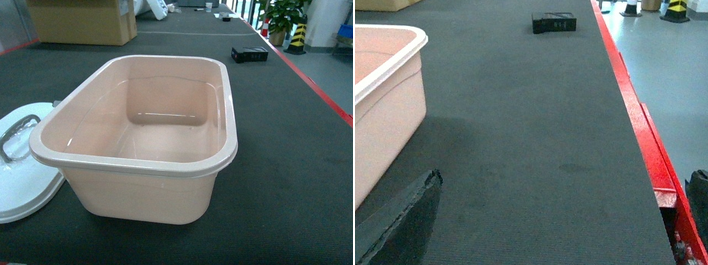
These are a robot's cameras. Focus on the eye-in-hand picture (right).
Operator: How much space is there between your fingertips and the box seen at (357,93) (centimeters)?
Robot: That's about 26.7 centimeters.
